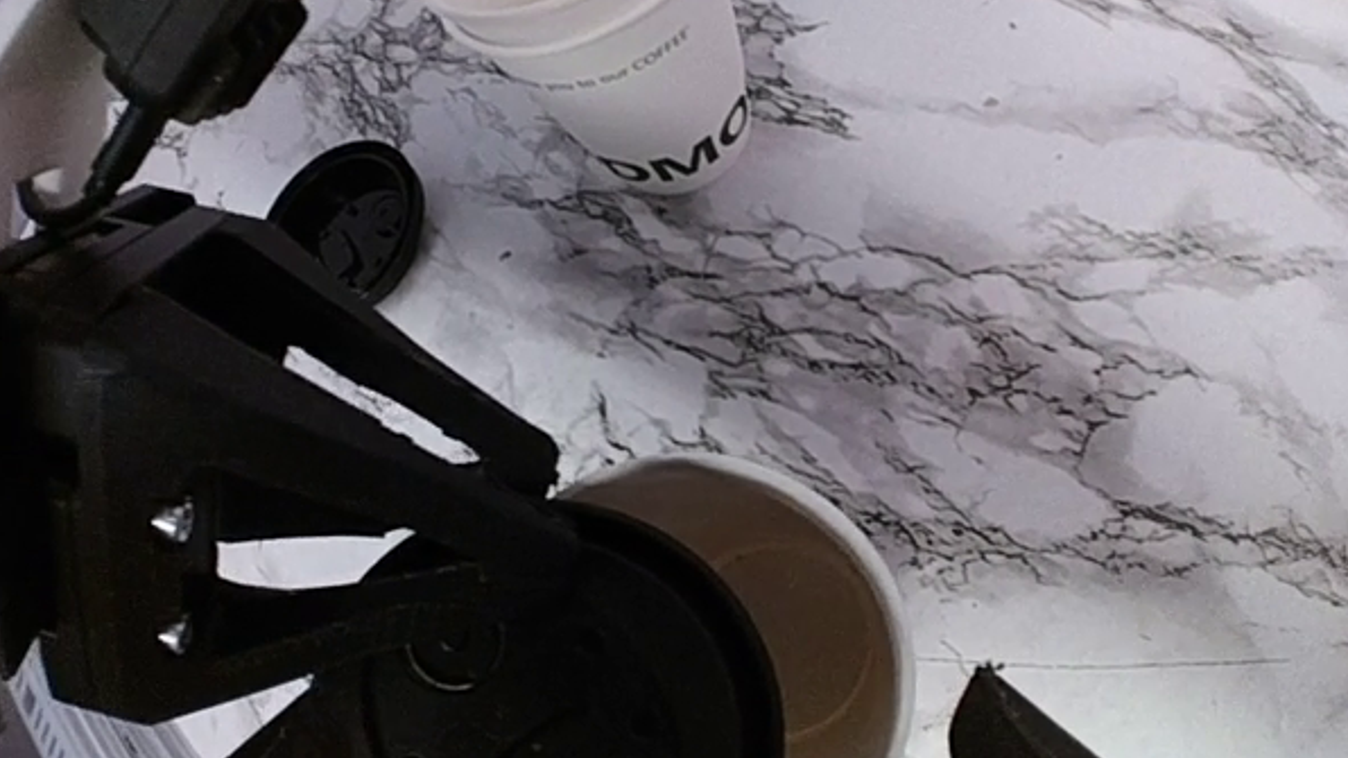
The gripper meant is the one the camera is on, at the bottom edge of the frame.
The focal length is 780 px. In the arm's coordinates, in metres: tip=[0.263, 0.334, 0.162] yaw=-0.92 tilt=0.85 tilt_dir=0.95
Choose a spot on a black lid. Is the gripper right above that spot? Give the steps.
Black lid: pixel (353, 209)
Going straight down, the gripper lands at: (696, 714)
Offset right in the picture: about -0.192 m
Offset up in the picture: about 0.194 m
Picture right, in the arm's axes = (cos(yaw), sin(yaw)) = (cos(-0.92), sin(-0.92)) = (0.606, -0.796)
Picture up, in the arm's axes = (-sin(yaw), cos(yaw)) = (0.796, 0.606)
Move = offset right * picture right + offset up * picture up = -0.192 * (0.606, -0.796) + 0.194 * (0.796, 0.606) = (0.038, 0.270) m
Target = tip + move = (0.263, 0.334) + (0.038, 0.270) = (0.301, 0.604) m
Distance to move = sqrt(0.038^2 + 0.270^2) = 0.273 m
Lined up (within 0.02 m)? 0.273 >= 0.02, so no
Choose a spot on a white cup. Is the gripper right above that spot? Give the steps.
White cup: pixel (806, 573)
Going straight down, the gripper lands at: (696, 714)
Offset right in the picture: about 0.015 m
Offset up in the picture: about 0.023 m
Picture right, in the arm's axes = (cos(yaw), sin(yaw)) = (cos(-0.92), sin(-0.92)) = (0.606, -0.796)
Picture up, in the arm's axes = (-sin(yaw), cos(yaw)) = (0.796, 0.606)
Move = offset right * picture right + offset up * picture up = 0.015 * (0.606, -0.796) + 0.023 * (0.796, 0.606) = (0.027, 0.002) m
Target = tip + move = (0.263, 0.334) + (0.027, 0.002) = (0.290, 0.336) m
Distance to move = sqrt(0.027^2 + 0.002^2) = 0.027 m
Lined up (within 0.02 m)? 0.027 >= 0.02, so no
